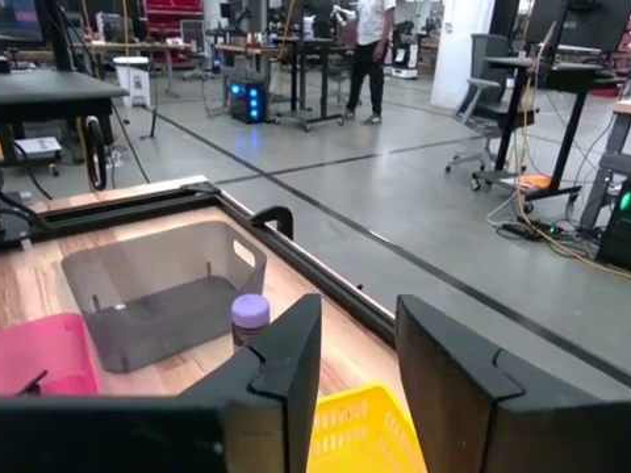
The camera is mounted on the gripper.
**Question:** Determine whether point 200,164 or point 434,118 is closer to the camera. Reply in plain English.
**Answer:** Between point 434,118 and point 200,164, the nearer to the camera turns out to be point 200,164.

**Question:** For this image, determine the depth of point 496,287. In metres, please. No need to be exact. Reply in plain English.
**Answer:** The camera sees point 496,287 at a depth of 2.2 metres.

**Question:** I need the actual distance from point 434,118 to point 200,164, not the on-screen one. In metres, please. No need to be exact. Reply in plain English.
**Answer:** From point 434,118 to point 200,164 it is 3.4 metres.

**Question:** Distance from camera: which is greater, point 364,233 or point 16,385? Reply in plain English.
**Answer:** Between point 364,233 and point 16,385, the more distant from the lens is point 364,233.

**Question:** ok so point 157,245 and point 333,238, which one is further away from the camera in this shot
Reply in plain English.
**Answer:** Comparing point 333,238 and point 157,245, the more distant object is point 333,238.

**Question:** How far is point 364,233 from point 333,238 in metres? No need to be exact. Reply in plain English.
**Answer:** The 3D distance between point 364,233 and point 333,238 comes to 0.2 metres.

